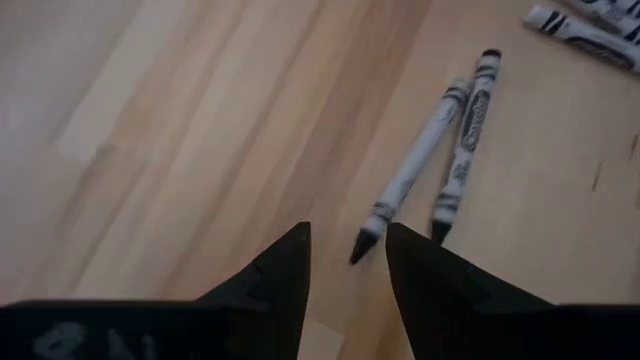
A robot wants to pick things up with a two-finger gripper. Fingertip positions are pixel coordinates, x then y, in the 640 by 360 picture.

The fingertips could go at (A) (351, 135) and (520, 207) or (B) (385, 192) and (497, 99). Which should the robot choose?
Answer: A

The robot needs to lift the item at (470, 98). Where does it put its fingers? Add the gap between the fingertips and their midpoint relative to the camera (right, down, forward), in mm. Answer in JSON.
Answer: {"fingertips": [[388, 132], [495, 188]], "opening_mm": 50, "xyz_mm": [50, -10, 137]}

